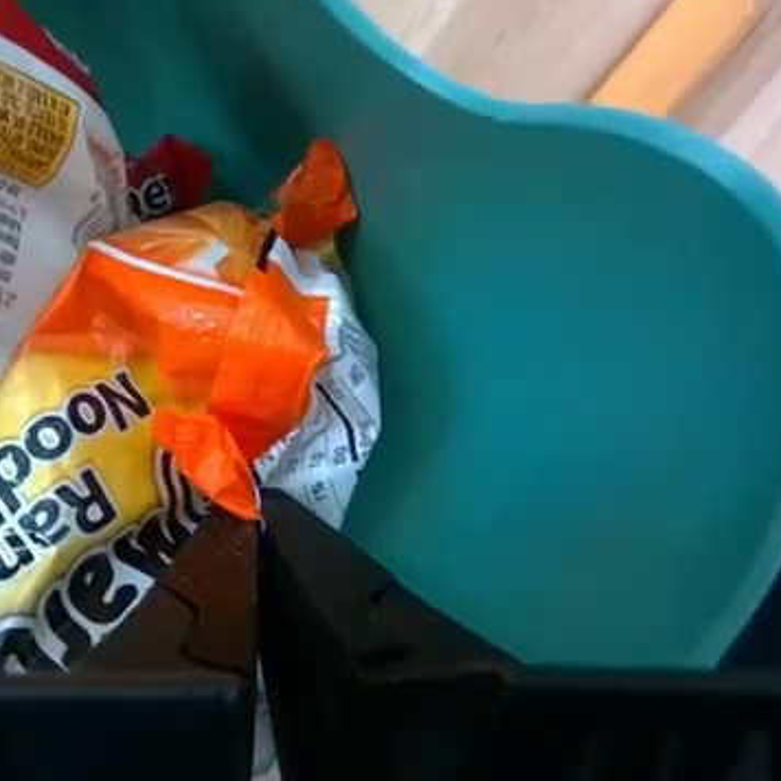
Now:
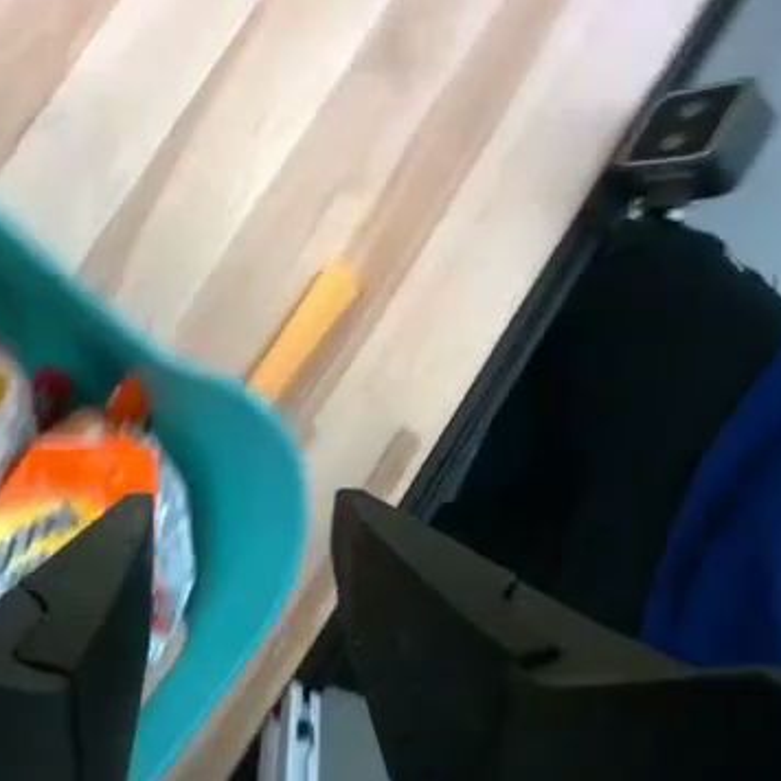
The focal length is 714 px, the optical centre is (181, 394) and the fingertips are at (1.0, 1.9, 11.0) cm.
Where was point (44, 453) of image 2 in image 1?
[111, 269]
